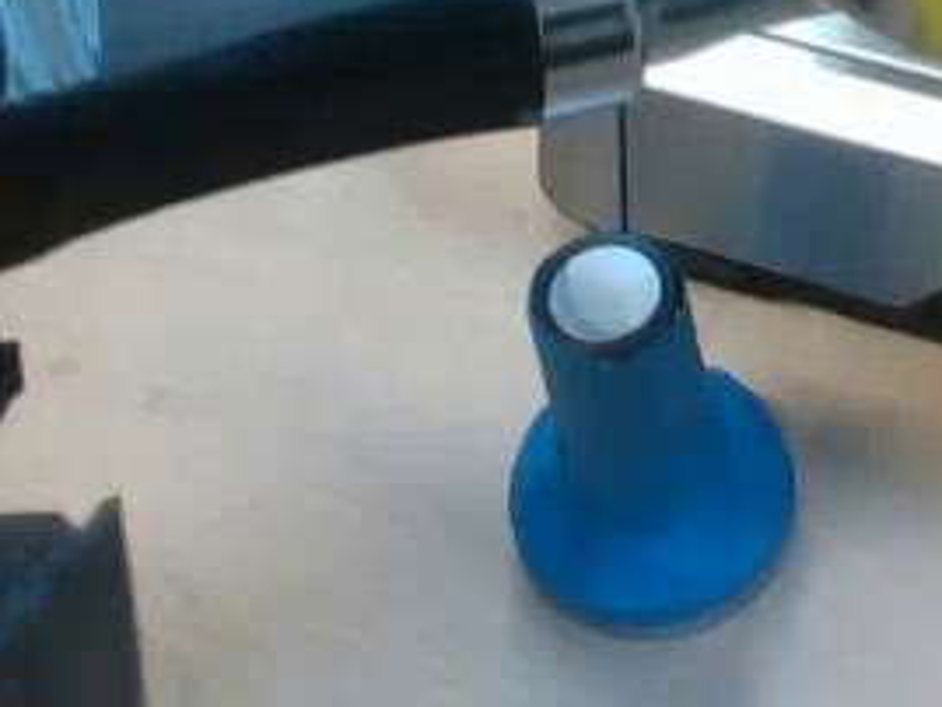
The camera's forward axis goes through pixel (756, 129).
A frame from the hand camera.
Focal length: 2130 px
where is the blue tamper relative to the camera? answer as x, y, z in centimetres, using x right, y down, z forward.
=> (-1.8, 5.4, 34.6)
